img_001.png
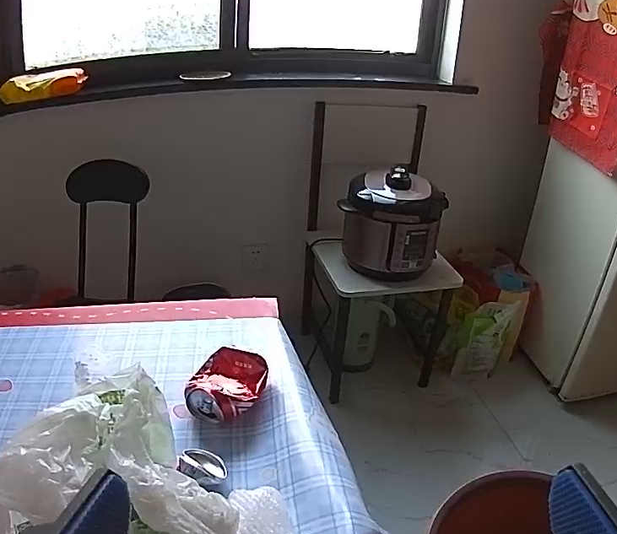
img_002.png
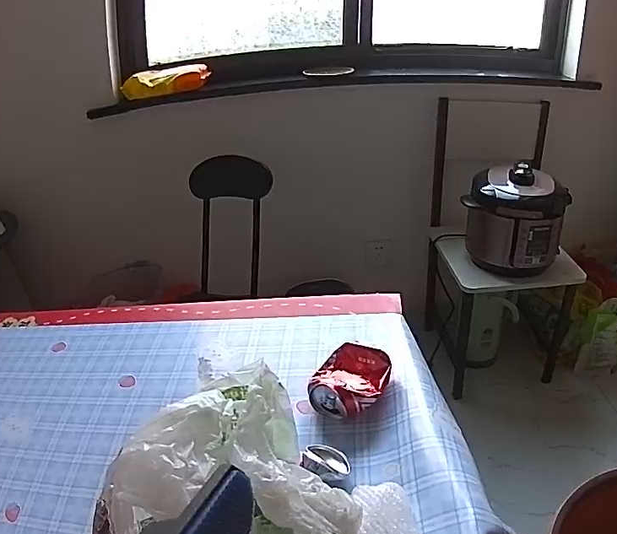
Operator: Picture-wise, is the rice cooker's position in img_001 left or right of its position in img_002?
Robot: left
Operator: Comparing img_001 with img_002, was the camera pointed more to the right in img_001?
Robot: yes
